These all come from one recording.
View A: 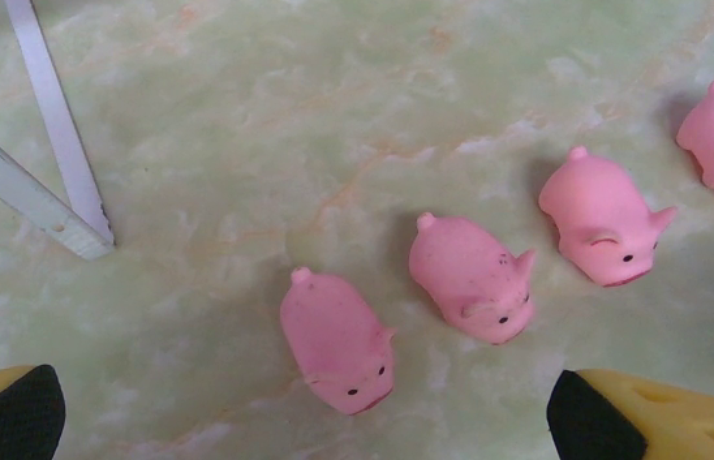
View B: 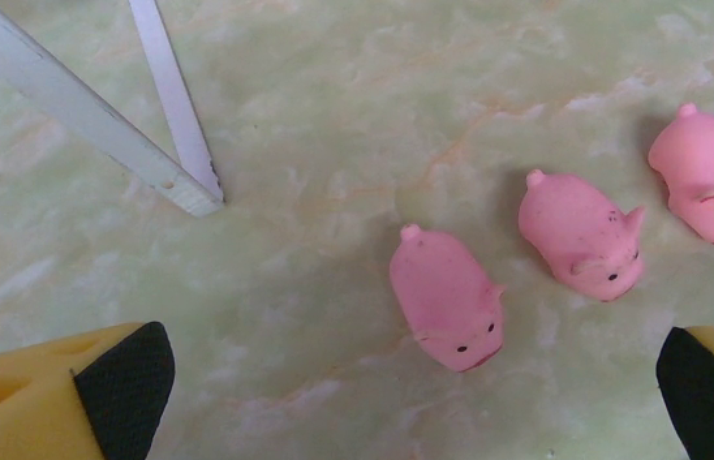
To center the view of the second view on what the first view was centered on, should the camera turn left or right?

right

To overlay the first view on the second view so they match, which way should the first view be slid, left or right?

right

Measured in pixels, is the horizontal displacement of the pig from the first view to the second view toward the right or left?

right

